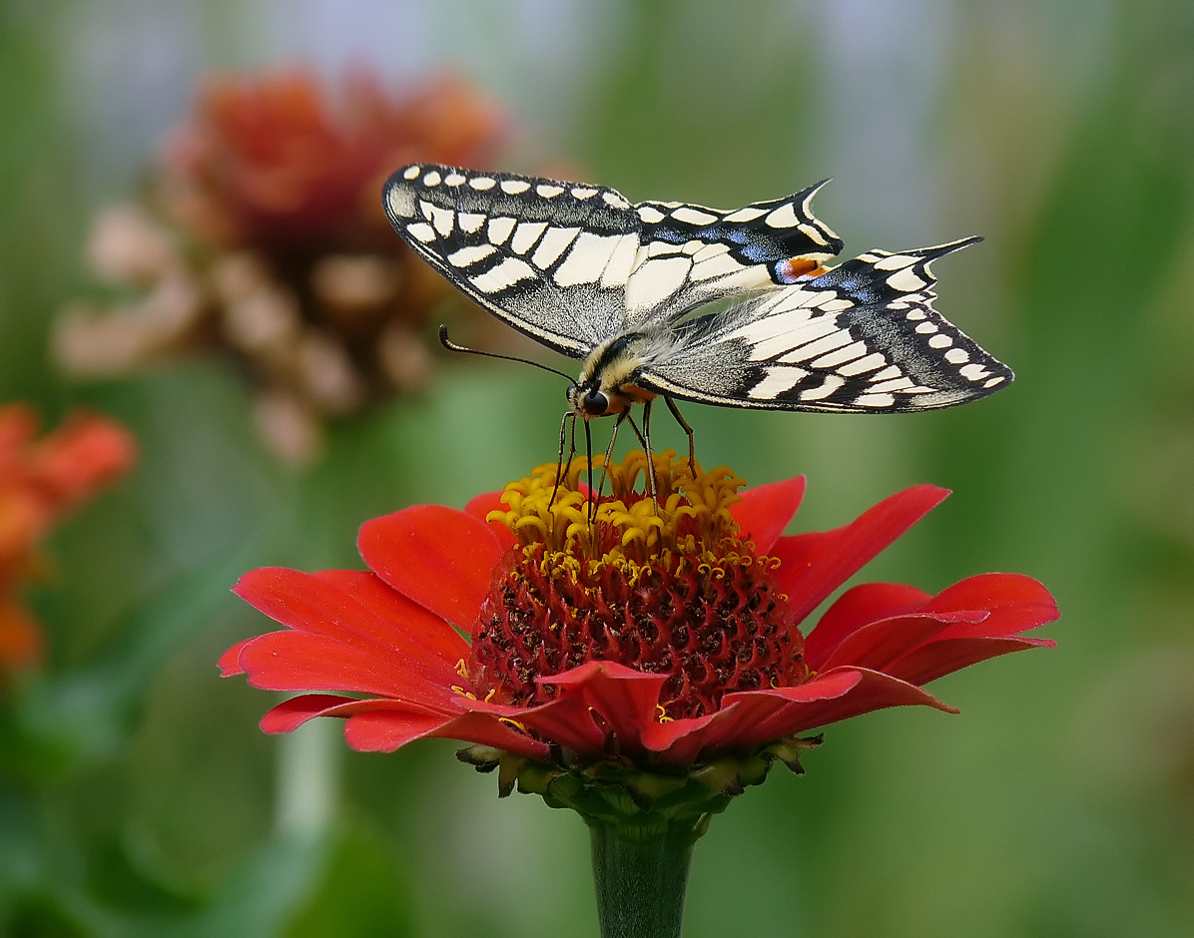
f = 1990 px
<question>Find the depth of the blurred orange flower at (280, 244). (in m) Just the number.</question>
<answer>0.235</answer>
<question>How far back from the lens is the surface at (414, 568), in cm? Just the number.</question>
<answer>15.6</answer>
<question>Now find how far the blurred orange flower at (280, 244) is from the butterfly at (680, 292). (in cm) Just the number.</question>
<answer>7.7</answer>
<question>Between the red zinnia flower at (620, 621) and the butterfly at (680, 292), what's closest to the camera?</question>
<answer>red zinnia flower</answer>
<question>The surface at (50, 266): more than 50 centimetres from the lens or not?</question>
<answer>nope</answer>
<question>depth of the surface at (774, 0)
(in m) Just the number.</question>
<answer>0.300</answer>
